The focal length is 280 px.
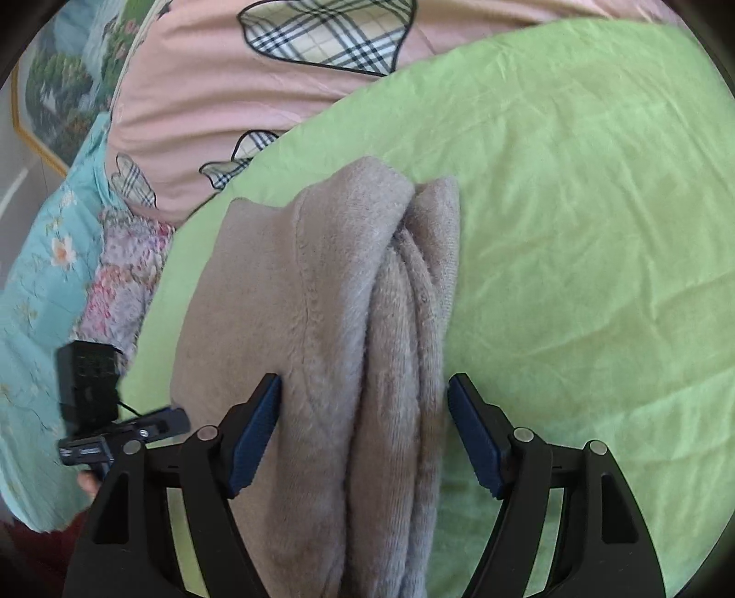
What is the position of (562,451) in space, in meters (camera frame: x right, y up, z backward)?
(0.062, -0.047, -0.064)

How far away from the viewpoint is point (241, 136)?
357mm

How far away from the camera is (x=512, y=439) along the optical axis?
6.8cm

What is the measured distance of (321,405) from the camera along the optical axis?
10.3cm

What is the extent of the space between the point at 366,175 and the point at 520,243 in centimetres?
9.1

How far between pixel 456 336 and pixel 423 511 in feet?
0.26

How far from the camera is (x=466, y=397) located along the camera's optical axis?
0.09m

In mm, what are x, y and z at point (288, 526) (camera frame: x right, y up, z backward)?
(-32, -92, -87)

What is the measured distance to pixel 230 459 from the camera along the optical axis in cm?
6.5

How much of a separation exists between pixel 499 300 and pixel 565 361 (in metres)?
0.04

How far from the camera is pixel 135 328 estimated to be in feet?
1.88

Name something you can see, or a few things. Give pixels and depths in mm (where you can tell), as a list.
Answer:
- floral teal blanket (41, 285)
- green sheet (573, 207): 107 mm

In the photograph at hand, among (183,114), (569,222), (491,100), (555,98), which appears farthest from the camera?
(183,114)

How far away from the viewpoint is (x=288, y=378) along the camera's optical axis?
0.12 meters

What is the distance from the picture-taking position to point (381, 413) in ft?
0.33

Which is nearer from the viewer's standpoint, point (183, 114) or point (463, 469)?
point (463, 469)

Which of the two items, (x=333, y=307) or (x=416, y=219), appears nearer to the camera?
(x=333, y=307)

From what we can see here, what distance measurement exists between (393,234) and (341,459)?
110 millimetres
